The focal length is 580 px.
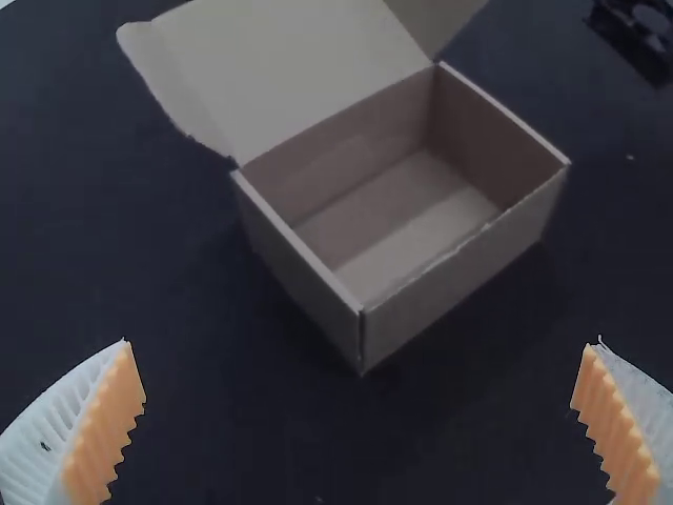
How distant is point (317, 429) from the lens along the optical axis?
34.5cm

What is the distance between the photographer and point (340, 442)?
0.340m

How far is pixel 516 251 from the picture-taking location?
1.298 feet

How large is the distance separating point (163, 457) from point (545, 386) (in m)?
0.252

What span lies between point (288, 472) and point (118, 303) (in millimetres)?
176

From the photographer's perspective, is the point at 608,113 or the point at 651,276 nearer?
the point at 651,276

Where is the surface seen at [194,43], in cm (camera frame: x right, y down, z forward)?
(-11.0, -14.3, 34.0)

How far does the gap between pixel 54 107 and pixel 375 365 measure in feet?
1.405

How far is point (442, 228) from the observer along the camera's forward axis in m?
0.419

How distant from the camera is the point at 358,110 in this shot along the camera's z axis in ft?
1.231

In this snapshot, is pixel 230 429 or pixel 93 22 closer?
pixel 230 429

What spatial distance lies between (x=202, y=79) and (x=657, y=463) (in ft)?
1.092

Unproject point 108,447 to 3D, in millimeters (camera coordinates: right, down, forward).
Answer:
(-54, 40, 108)

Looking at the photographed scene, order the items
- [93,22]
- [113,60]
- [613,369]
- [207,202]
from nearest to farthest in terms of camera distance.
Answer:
[613,369]
[207,202]
[113,60]
[93,22]

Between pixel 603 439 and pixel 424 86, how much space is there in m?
0.335

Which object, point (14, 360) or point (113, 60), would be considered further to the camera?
point (113, 60)

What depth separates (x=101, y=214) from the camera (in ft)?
1.419

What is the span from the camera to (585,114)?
492 mm

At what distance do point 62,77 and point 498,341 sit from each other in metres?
0.525

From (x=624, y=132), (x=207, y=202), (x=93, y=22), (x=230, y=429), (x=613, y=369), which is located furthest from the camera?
(x=93, y=22)

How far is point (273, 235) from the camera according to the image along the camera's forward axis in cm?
33.4

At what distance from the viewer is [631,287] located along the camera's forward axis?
1.295 feet

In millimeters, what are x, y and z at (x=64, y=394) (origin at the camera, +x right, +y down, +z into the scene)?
(-63, 28, 104)
